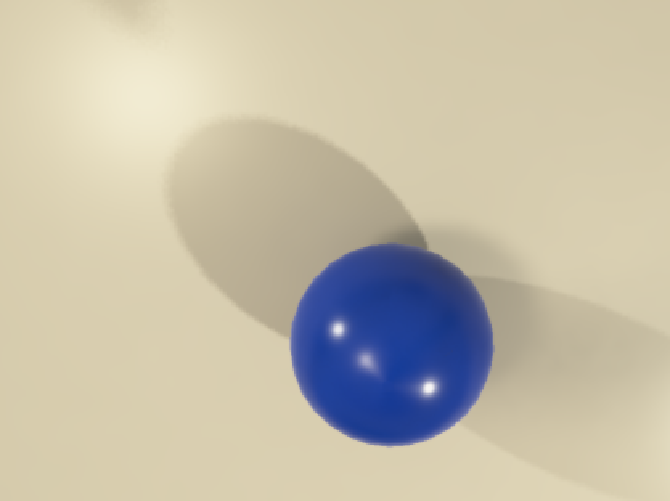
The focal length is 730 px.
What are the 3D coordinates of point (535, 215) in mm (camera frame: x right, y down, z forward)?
(72, -12, 258)

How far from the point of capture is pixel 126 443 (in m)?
0.298

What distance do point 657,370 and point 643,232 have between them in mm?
55

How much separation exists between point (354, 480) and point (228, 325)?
81mm

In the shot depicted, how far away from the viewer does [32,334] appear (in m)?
0.290

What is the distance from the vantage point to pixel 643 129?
0.810 feet

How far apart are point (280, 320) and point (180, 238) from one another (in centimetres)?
4.7

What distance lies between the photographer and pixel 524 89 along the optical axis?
0.814 feet

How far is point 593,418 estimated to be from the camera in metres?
0.274

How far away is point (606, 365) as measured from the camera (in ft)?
0.881

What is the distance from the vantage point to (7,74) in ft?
0.875

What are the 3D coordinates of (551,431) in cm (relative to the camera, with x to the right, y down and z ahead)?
(8.5, 7.1, 27.7)

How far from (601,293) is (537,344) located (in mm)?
30

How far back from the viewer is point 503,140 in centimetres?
25.3
